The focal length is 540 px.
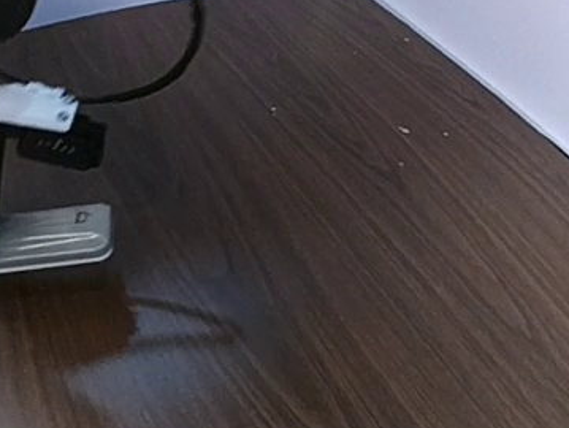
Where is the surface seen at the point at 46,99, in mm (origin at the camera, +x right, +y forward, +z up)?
(-148, 306, 69)

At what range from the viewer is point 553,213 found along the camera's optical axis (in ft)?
1.649

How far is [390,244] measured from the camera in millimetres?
449

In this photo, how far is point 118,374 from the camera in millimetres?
340

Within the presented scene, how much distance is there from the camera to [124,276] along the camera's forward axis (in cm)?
39.4

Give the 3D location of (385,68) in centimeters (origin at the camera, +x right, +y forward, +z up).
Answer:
(12.4, 64.4, 18.1)

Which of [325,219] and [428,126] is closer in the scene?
[325,219]

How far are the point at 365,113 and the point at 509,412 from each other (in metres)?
0.346

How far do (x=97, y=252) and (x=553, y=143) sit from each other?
52.2 cm

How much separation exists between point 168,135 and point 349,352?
0.269 m

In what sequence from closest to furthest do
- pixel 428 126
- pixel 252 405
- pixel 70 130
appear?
pixel 70 130 < pixel 252 405 < pixel 428 126

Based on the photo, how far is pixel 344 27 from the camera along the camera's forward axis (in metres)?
0.705

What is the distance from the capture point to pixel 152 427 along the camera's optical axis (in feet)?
1.050

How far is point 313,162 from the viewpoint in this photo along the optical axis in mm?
507

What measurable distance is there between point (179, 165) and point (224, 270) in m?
0.121

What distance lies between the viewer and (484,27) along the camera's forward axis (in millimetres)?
657

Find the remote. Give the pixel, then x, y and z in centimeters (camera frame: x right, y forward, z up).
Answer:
[40, 240], at (-16.8, 34.5, -1.9)

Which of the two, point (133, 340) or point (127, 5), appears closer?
point (133, 340)
